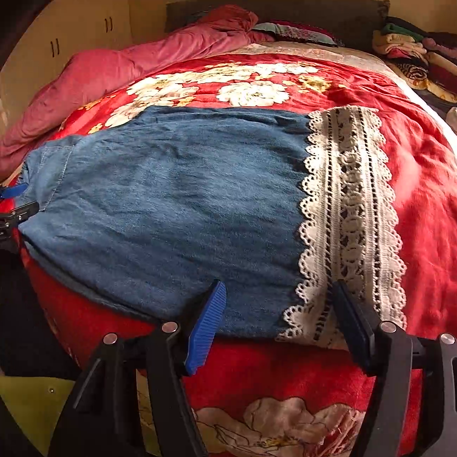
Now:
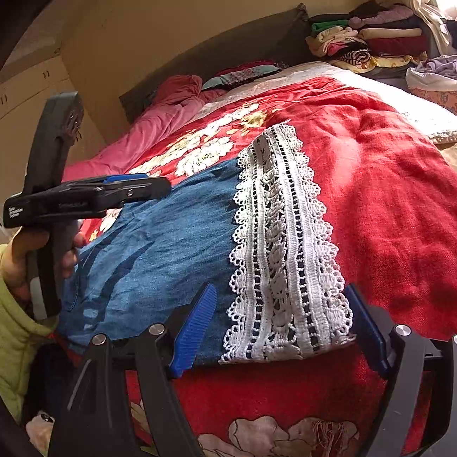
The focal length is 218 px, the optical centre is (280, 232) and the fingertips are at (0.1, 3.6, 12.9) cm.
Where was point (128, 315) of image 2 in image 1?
[136, 246]
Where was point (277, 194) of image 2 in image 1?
[356, 183]
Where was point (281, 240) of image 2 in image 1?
[359, 241]
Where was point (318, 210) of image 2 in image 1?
[392, 218]
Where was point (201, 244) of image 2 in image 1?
[254, 191]
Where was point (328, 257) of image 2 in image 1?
[398, 274]
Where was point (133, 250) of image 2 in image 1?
[155, 164]
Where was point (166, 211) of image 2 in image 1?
[210, 135]
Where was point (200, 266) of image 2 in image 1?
[256, 223]
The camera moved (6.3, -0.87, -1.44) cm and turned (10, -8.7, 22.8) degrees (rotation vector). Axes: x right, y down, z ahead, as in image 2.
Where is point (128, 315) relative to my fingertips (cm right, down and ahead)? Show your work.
In image 1: (136, 246)
Lens distortion: too large to triangulate
Estimated depth ≈ 14.0 cm
Right of the camera ≈ -12.7 cm
Down from the camera ≈ 6.9 cm
Offset = (right, down, depth) − fingertips = (-12.7, 6.9, 14.0) − (0.1, 3.6, 12.9) = (-12.8, 3.3, 1.1) cm
Is that point where the fingertips would close? no
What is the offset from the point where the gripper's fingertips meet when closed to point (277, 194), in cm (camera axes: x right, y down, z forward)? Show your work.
In image 1: (356, 183)
Lens distortion: small
With the camera's turn undone = (356, 183) rotated by (-10, 8.7, -22.8) degrees = (372, 187)
Shift in x = 372 − 277 = 95 px
Pixels from centre = 372 − 280 = 92 px
Depth = (focal length × move right − pixels from centre × move ahead) ÷ shift = (218 × 6.3 − 92 × (-1.44)) ÷ 95 = (1373.4 − (-132.48)) ÷ 95 = 1505.88 ÷ 95 = 15.9 cm
Right of the camera = (x − centre x) × depth ÷ focal length = (277 − 280) × 15.9 ÷ 218 = -0.2 cm
Down from the camera = (y − centre y) × depth ÷ focal length = (194 − 232) × 15.9 ÷ 218 = -2.8 cm
Offset = (right, down, depth) − fingertips = (-0.2, -2.8, 15.9) − (0.1, 3.6, 12.9) = (-0.3, -6.4, 3.0) cm
Is that point where the fingertips would close? no
